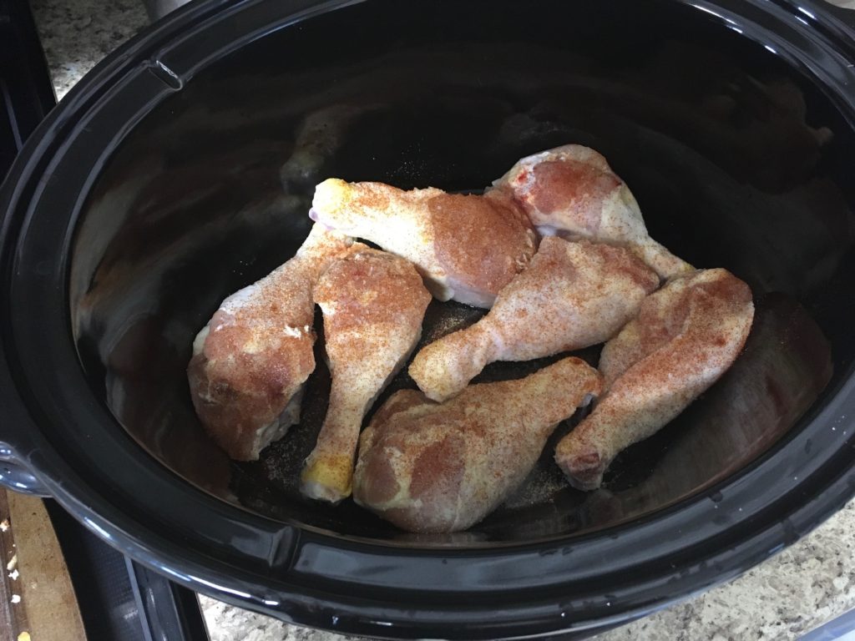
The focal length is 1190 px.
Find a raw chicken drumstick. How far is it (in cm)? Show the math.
Position in the image: (360, 354)
Edge pixels: (324, 499), (386, 253)
Apparent size = √((386 - 324)² + (499 - 253)²) = 254 px
True size ≈ 12.0 cm
Depth = focal length × true size / apparent size = 1190 × 12.0 / 254 = 56.2 cm
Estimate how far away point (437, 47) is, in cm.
58.4
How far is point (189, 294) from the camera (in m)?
0.59
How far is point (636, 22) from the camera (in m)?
0.56
